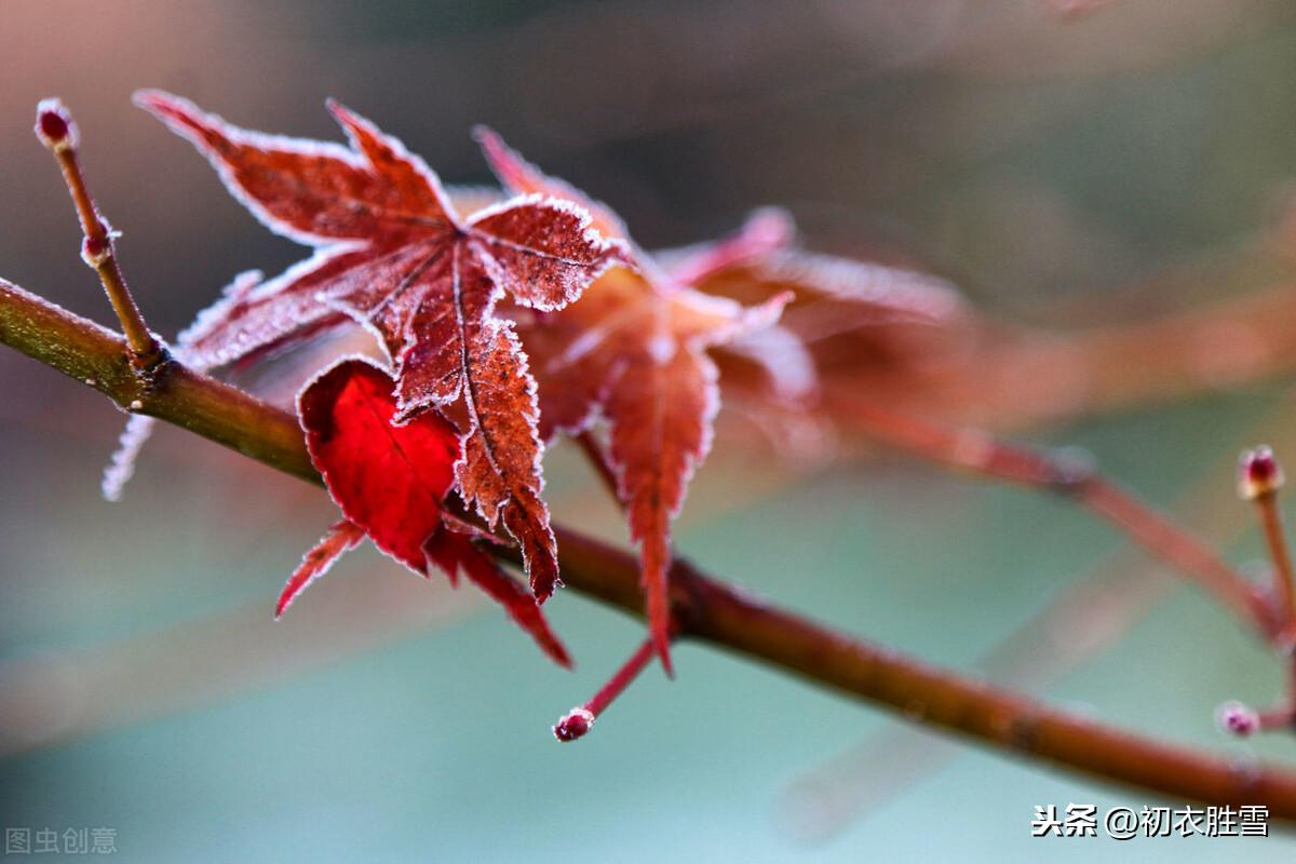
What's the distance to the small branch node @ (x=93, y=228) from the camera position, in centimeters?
roughly 11.6 cm
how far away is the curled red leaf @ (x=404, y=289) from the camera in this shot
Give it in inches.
roughly 5.1 in
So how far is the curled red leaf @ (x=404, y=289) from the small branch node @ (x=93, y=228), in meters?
roughly 0.024 m
